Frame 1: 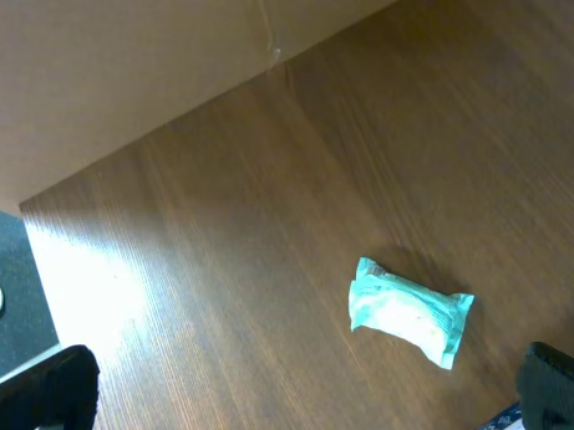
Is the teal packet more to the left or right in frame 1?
right
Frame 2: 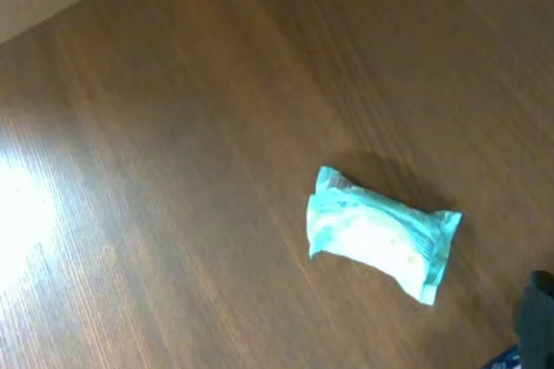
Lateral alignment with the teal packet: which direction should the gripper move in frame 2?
right
